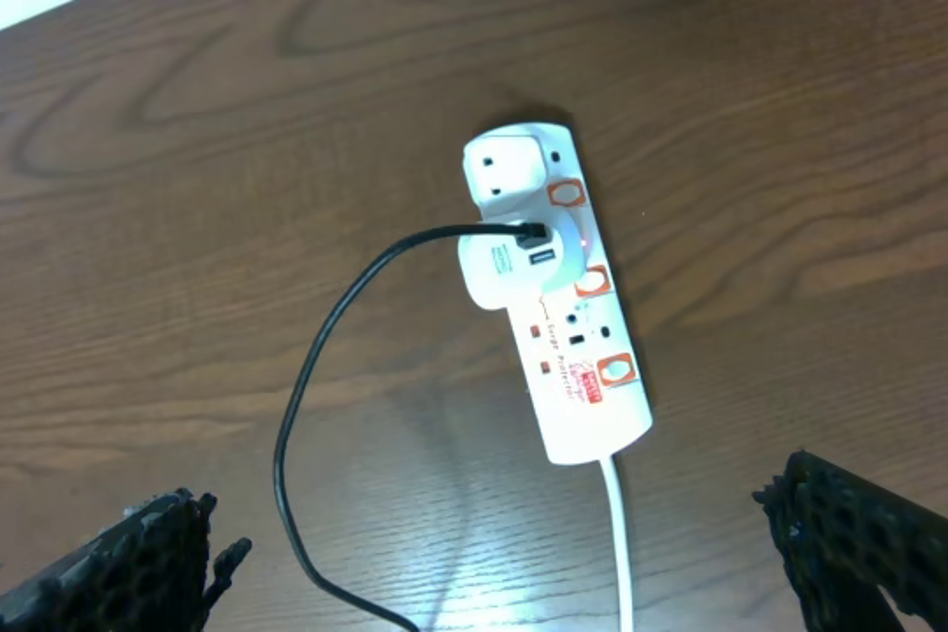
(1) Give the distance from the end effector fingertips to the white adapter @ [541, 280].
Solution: Around 8.8 inches, I'd say.
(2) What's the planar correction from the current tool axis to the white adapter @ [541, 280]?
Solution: You'd move 1.5 inches to the right and 1.6 inches down.
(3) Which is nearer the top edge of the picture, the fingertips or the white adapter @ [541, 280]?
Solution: The white adapter @ [541, 280] is nearer the top of the picture than the fingertips.
